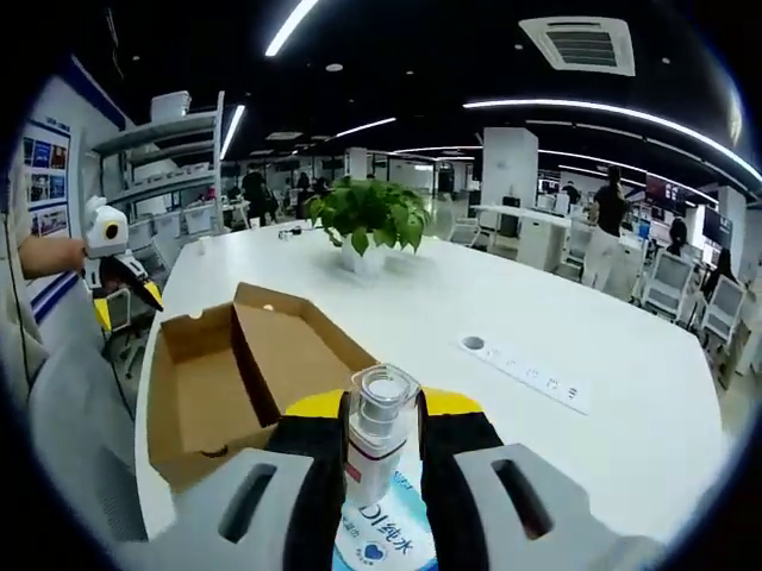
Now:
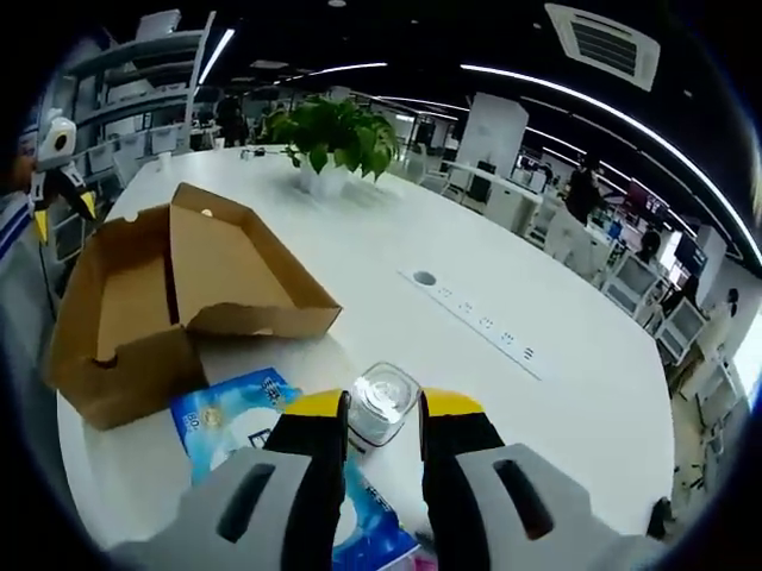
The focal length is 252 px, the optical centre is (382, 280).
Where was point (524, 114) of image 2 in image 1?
[533, 138]
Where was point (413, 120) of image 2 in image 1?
[432, 168]
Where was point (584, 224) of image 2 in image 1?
[617, 236]
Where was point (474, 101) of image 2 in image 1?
[484, 137]
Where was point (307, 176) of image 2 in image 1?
[349, 255]
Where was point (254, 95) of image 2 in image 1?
[276, 167]
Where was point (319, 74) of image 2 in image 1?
[334, 139]
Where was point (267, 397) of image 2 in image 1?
hidden
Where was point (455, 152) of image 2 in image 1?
[478, 193]
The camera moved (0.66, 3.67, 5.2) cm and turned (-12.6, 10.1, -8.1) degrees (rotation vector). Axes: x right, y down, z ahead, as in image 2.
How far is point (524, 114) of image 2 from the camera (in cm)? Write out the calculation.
In image 1: (533, 138)
Lens distortion: too large to triangulate
Depth by eye ~ 398.1 cm
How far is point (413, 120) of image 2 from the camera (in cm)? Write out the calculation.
In image 1: (432, 168)
Lens distortion: too large to triangulate
Depth by eye ~ 503.3 cm
